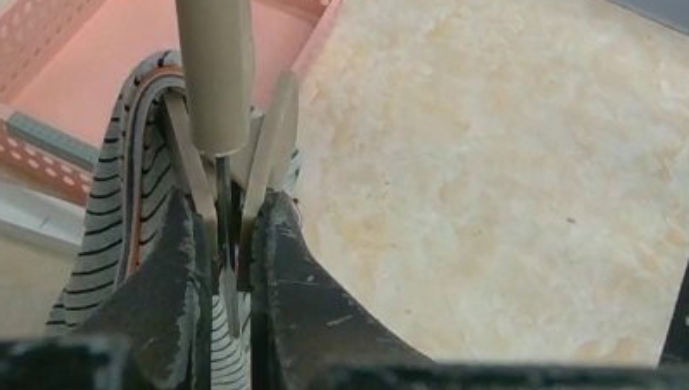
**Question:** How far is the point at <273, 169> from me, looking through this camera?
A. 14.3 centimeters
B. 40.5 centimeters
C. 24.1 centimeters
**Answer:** A

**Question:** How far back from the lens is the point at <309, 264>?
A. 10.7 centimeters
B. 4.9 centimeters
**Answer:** A

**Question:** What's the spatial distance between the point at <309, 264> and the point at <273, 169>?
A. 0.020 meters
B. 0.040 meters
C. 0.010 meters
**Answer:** B

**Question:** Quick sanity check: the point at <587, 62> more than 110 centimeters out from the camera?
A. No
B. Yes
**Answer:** A

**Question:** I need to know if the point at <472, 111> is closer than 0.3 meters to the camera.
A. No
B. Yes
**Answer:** A

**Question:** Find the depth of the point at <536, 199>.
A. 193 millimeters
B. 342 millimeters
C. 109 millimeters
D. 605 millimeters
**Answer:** D

